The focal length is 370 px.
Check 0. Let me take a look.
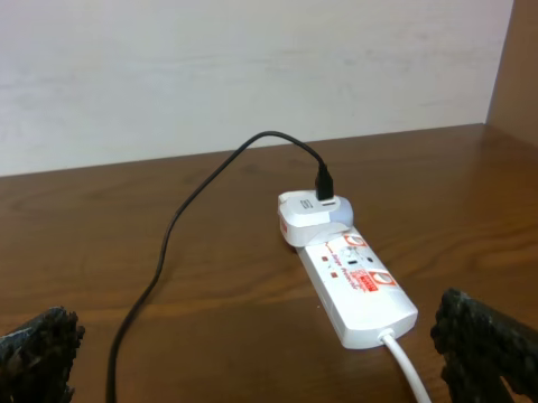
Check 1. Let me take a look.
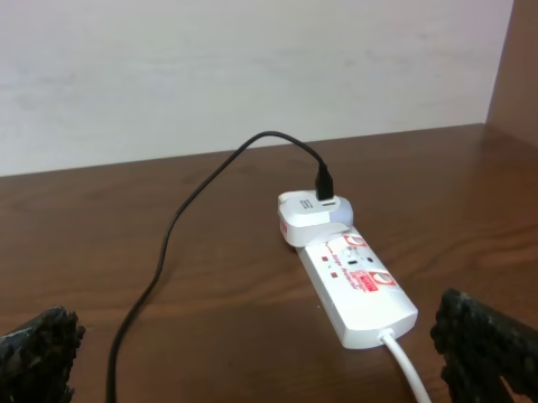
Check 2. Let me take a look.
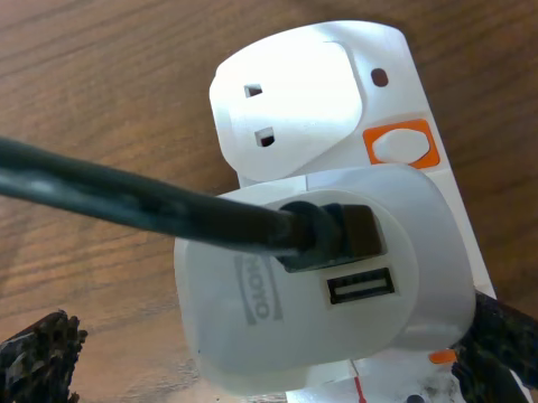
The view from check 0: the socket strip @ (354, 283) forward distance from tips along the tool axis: 0.175 m.
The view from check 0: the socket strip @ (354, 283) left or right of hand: Right.
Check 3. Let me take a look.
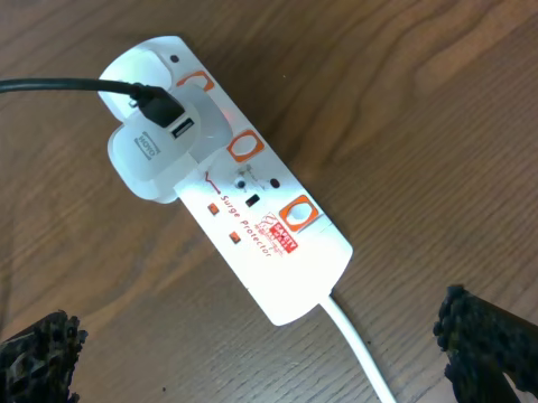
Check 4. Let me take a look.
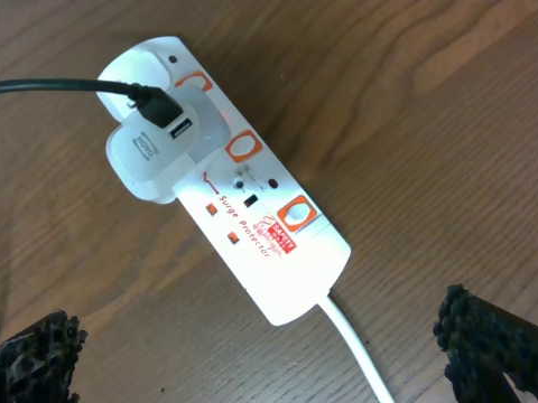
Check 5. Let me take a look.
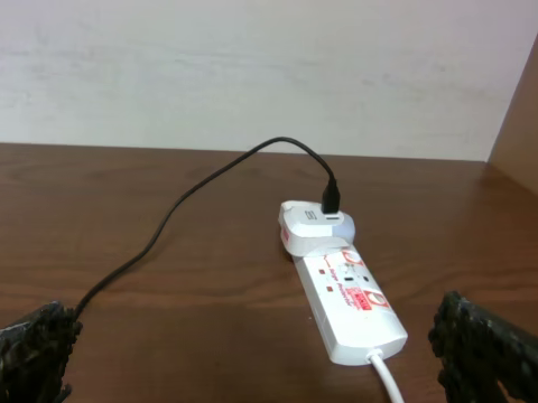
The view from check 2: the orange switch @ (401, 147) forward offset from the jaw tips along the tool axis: 0.037 m.
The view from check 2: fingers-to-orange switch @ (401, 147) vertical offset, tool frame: 0.040 m up.
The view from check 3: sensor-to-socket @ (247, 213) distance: 0.222 m.
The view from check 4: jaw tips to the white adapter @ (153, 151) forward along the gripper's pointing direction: 0.120 m.
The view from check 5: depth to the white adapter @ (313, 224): 0.346 m.
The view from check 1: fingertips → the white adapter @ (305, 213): 0.257 m.
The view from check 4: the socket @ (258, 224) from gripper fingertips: 0.127 m.
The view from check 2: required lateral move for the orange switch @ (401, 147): Right.
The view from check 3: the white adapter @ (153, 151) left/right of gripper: Left.
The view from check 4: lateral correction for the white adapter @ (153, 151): Left.
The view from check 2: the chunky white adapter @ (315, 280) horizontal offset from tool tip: 0.016 m to the right.
